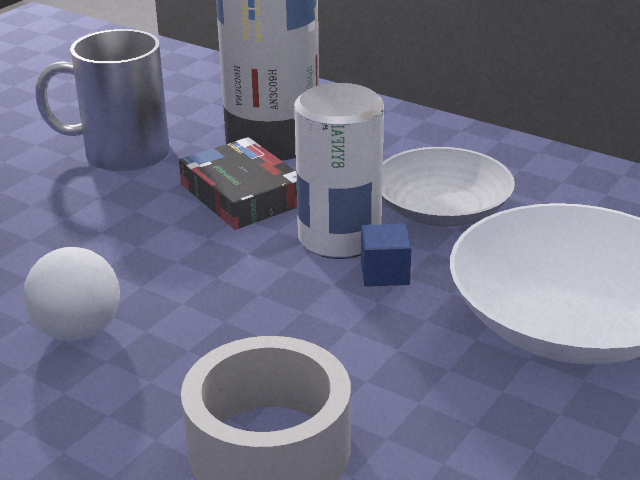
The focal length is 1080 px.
Q1. Which is closer: the surface at column 477, row 260, the mug at column 114, row 99?
1: the mug at column 114, row 99
2: the surface at column 477, row 260
A1. 2

Q2. What's the distance to the bowl at column 555, row 280 from the camera position?
1: 7.2 inches
2: 19.2 inches
3: 31.5 inches
4: 11.8 inches
A2. 3

Q3. I need to know which of the surface at column 31, row 271 and the surface at column 95, row 246 is farther from the camera.
1: the surface at column 95, row 246
2: the surface at column 31, row 271
A3. 1

Q4. Of the can at column 338, row 167 and the surface at column 319, row 398, which one is farther from the camera?
1: the surface at column 319, row 398
2: the can at column 338, row 167
A4. 2

Q5. distance camera the surface at column 239, row 225
1: 68.0 inches
2: 34.4 inches
3: 134.5 inches
A5. 2

Q6. Depth reading at the surface at column 141, row 73?
1: 4.3 inches
2: 36.2 inches
3: 17.8 inches
4: 8.7 inches
A6. 2

